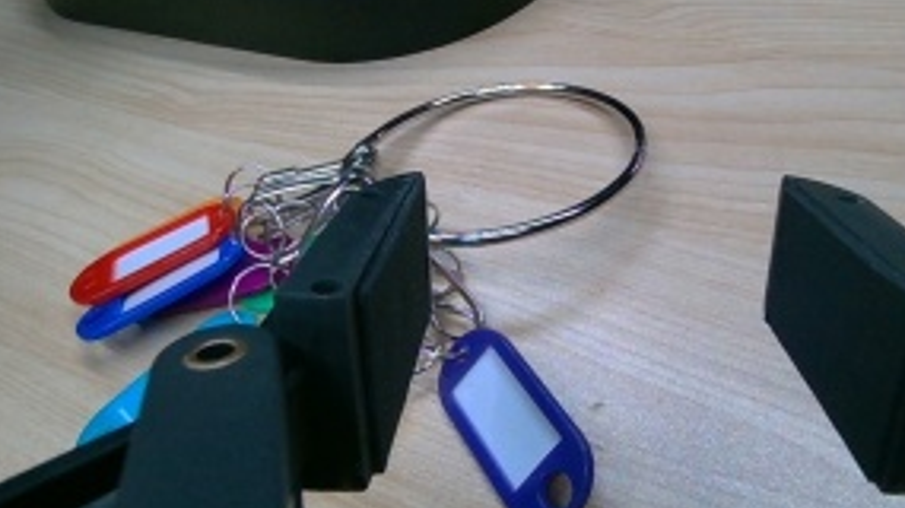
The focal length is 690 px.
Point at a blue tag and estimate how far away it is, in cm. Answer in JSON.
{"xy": [525, 439], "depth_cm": 13.9}
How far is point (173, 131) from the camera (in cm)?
25.0
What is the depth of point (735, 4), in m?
0.256
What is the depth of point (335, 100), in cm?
24.9
